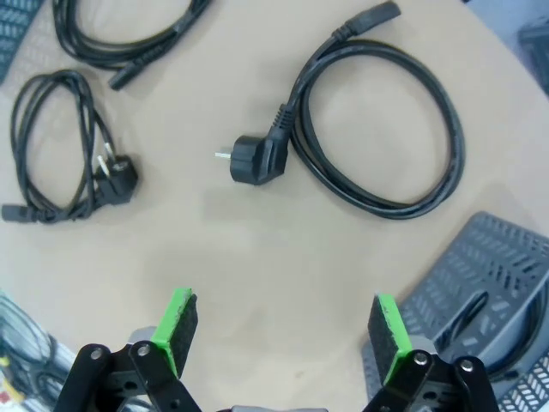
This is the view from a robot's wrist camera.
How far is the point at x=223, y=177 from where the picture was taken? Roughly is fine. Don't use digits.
Twenty-six centimetres.
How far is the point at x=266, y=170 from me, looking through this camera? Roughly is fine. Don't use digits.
Twenty-two centimetres.
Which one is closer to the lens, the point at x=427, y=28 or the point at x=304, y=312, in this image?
The point at x=427, y=28.
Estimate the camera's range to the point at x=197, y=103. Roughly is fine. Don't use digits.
Twenty-four centimetres.
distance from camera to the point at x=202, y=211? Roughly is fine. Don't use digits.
Twenty-seven centimetres.
